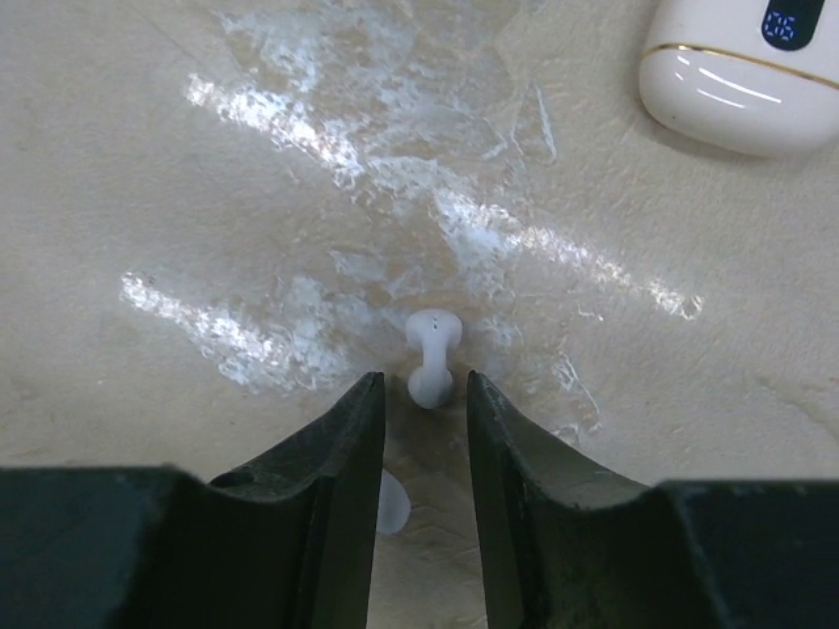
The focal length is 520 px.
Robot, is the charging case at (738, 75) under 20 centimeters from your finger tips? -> Yes
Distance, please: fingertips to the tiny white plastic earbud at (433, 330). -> 0.6 inches in a straight line.
